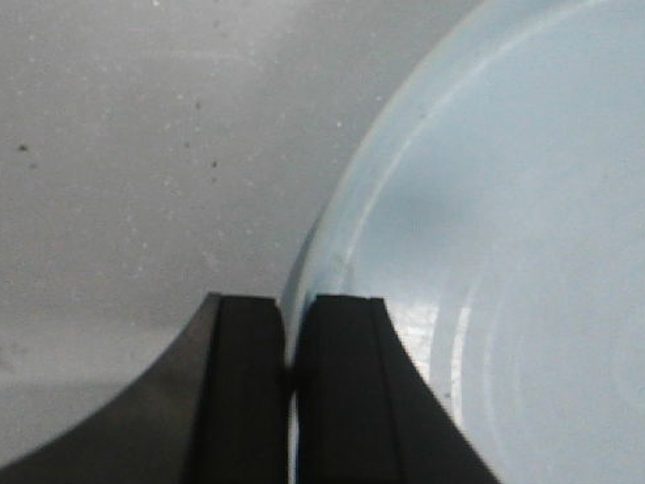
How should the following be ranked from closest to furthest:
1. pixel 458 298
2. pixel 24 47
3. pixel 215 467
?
1. pixel 215 467
2. pixel 24 47
3. pixel 458 298

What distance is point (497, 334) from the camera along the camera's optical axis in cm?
13.8

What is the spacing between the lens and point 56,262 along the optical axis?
12.2 centimetres

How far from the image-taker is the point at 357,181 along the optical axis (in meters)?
0.127

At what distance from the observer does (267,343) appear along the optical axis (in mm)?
101

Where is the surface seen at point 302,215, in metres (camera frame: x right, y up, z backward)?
(-0.004, 0.005, -0.128)

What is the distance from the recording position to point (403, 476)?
0.076 m

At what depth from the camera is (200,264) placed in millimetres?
127

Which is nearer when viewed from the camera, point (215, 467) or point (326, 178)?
point (215, 467)

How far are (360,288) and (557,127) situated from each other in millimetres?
51

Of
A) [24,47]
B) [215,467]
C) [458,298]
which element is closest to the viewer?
[215,467]

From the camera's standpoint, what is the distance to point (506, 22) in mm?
125

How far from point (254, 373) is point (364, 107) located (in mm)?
58

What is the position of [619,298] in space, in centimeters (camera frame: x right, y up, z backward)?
(6.3, -1.2, -14.0)

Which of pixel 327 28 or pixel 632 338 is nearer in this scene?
pixel 327 28

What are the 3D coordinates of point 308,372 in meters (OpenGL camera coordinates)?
(-0.002, -0.019, -0.097)

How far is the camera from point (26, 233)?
0.120 m

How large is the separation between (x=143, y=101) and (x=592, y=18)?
89mm

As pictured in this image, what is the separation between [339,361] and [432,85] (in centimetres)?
6.0

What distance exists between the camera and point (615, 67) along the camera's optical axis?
5.10 inches

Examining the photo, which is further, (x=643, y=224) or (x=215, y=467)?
(x=643, y=224)
